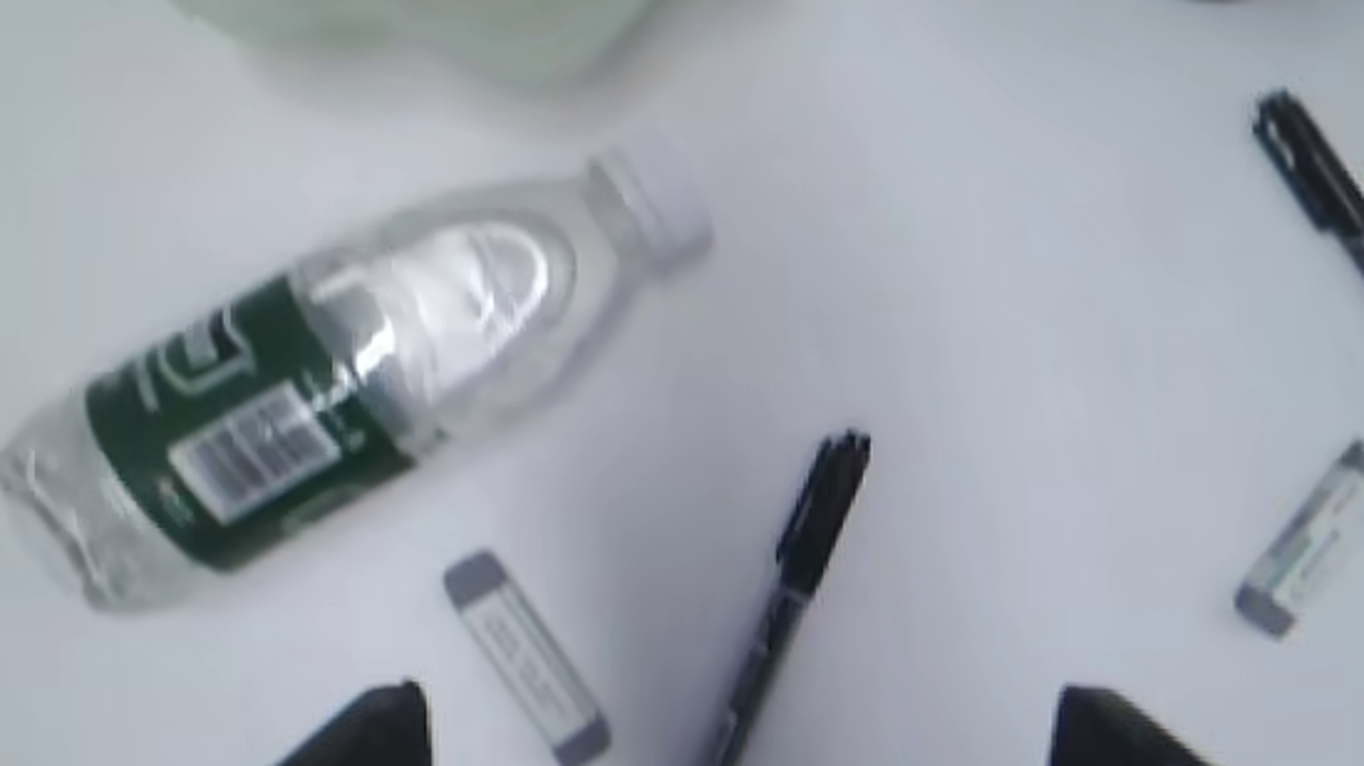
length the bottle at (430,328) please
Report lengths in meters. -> 0.176 metres.
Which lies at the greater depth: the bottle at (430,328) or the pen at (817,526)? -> The pen.
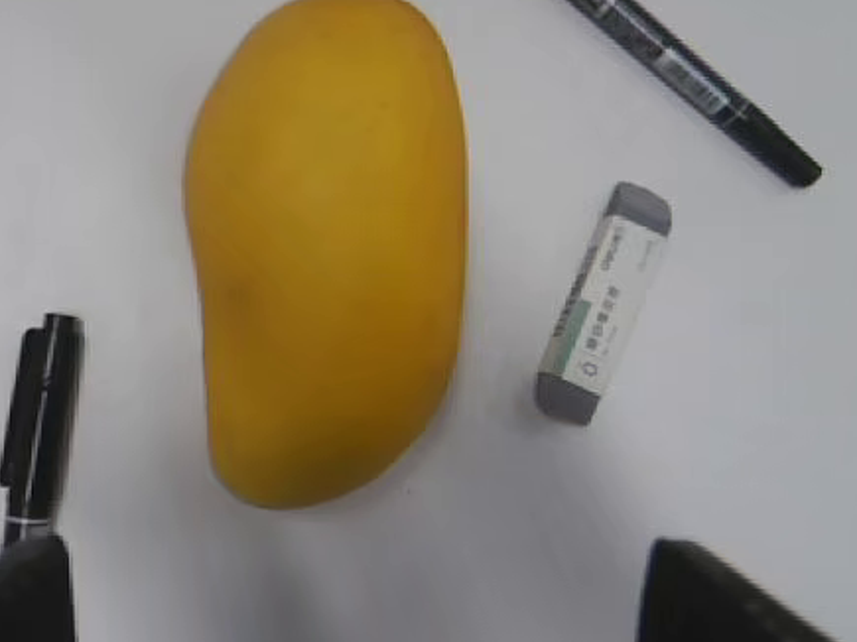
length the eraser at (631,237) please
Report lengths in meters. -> 0.063 metres.
